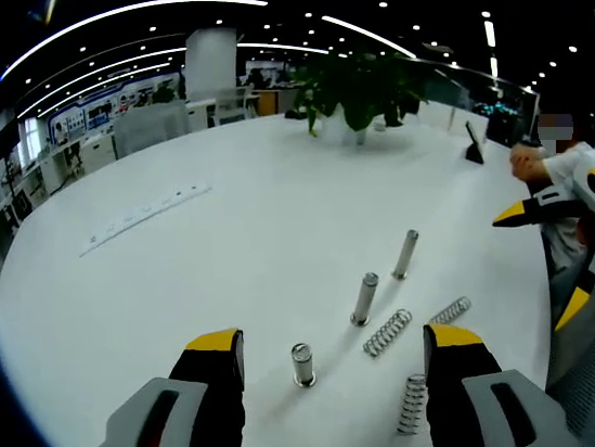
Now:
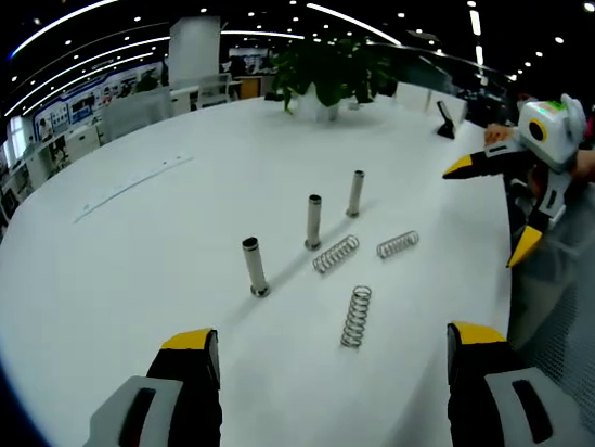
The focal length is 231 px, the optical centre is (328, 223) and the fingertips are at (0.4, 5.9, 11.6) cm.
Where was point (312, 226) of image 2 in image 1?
[363, 303]
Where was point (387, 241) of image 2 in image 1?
[439, 313]
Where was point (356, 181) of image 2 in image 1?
[407, 243]
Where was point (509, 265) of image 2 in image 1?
[556, 327]
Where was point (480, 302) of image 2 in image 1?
[522, 366]
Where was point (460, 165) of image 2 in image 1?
[511, 213]
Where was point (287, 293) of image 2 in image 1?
[336, 382]
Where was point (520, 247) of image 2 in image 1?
[569, 310]
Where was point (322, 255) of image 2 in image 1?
[373, 337]
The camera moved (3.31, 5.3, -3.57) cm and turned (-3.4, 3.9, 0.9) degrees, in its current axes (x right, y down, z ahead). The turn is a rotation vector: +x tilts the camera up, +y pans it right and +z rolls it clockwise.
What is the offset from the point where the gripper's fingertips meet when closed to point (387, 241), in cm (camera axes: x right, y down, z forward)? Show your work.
Match in image 1: (439, 313)
Lens distortion: too large to triangulate
Depth by eye ~ 24.3 cm
Right of the camera = (x - centre x) * depth / focal length = (387 - 328) * 24.3 / 231 = 6.2 cm
Down from the camera = (y - centre y) * depth / focal length = (241 - 223) * 24.3 / 231 = 1.9 cm
From the fingertips = (right, down, depth) - fingertips = (6.2, 1.9, 24.3) - (0.4, 5.9, 11.6) = (5.8, -4.0, 12.7) cm
Would the fingertips close on that exact spot? no
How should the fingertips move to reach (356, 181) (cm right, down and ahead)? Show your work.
Match in image 1: (407, 243)
Lens distortion: small
With the camera's turn undone = (407, 243) rotated by (3.4, -3.9, -0.9) degrees = (390, 228)
Shift in y = 228 - 181 = 47 px
Pixels from centre = 228 - 223 = 5 px
Depth = (focal length * move down - pixels from centre * move ahead) / shift = (231 * 5.3 - 5 * (-3.57)) / 47 = (1224.3 - (-17.85)) / 47 = 1242.15 / 47 = 26.4 cm
Right of the camera = (x - centre x) * depth / focal length = (356 - 328) * 26.4 / 231 = 3.2 cm
Down from the camera = (y - centre y) * depth / focal length = (181 - 223) * 26.4 / 231 = -4.8 cm
From the fingertips = (right, down, depth) - fingertips = (3.2, -4.8, 26.4) - (0.4, 5.9, 11.6) = (2.8, -10.7, 14.8) cm
Would the fingertips close on that exact spot? no
